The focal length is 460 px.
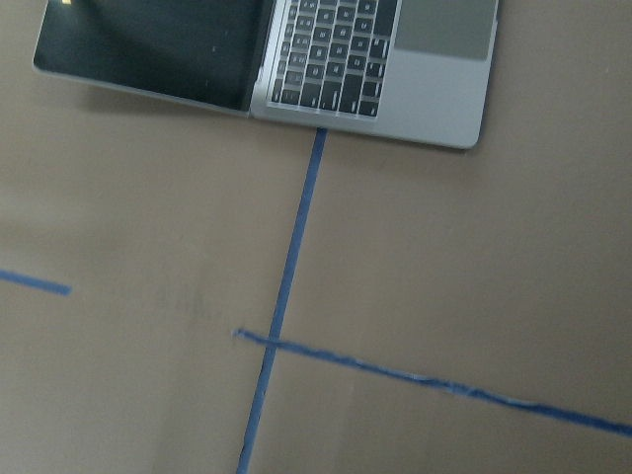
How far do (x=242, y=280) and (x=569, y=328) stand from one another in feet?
0.957

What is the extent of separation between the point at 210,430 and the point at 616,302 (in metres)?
0.376

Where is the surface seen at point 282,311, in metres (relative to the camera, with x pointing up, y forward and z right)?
(-0.066, 0.423, -0.031)

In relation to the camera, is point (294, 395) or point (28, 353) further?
point (28, 353)

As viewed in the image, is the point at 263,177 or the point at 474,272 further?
the point at 263,177

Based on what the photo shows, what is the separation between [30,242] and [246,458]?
0.298 meters

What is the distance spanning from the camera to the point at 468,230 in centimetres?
41.2

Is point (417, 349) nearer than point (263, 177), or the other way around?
point (417, 349)

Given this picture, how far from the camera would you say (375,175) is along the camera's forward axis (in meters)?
0.426

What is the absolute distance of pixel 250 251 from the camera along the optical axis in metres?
0.431

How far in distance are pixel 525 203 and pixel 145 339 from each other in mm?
371

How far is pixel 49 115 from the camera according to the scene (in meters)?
0.467

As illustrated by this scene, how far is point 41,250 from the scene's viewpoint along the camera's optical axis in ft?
1.489

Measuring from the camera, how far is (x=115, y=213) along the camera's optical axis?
0.449 m

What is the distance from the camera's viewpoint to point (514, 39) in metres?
0.424

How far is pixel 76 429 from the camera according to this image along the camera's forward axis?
434mm

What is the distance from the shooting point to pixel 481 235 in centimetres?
41.0

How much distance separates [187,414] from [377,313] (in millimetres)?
199

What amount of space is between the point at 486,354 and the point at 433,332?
49 mm

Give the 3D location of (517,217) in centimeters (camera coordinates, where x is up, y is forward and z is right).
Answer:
(2.0, 40.9, 17.9)

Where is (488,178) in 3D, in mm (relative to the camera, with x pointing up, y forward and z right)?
(55, 415, 155)
